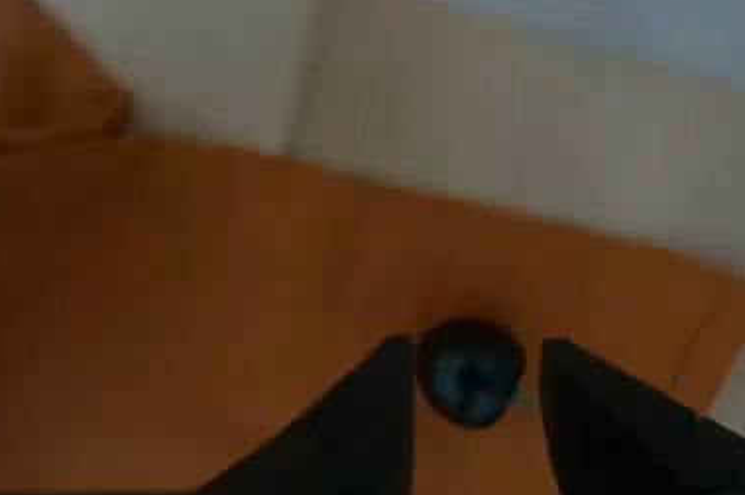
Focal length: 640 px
if the hand moves 0.087 m straight ahead, does it still fall short of the orange-brown cloth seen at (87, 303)
Options: No | Yes
Answer: No
Side offset from my fingertips to the orange-brown cloth?
Options: 0.086 m to the right | 0.086 m to the left
Answer: 0.086 m to the left
